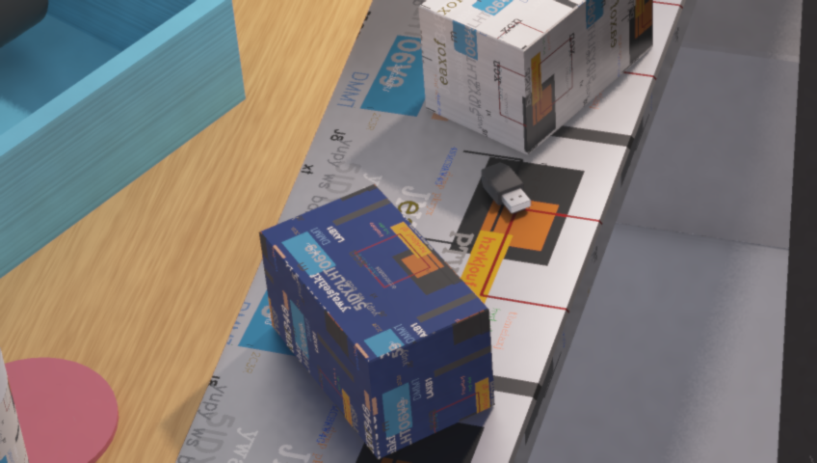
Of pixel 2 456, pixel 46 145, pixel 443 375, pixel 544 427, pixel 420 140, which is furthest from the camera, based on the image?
pixel 544 427

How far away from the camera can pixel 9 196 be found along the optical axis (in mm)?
1276

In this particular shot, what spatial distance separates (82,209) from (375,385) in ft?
0.863

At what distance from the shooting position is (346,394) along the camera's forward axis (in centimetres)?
118.4

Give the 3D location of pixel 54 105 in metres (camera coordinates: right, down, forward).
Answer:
(-0.193, -0.069, 1.288)

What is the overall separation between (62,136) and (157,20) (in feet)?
0.444

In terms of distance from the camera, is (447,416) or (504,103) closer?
(447,416)

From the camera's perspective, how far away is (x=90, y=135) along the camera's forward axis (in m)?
1.308

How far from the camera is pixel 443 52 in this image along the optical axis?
1.346m

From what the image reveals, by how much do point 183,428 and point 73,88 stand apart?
0.707ft

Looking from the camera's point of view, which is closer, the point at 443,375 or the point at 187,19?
the point at 443,375

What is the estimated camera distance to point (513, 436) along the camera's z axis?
1.184 m

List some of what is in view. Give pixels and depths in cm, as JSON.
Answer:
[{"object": "USB stick", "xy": [505, 187], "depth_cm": 131.3}]

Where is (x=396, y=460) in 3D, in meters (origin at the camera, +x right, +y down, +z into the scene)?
(-0.006, 0.114, 1.176)

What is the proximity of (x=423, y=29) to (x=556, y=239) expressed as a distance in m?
0.150

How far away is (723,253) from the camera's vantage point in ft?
8.143

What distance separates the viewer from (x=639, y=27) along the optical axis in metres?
1.394

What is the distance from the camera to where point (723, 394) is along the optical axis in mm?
2326
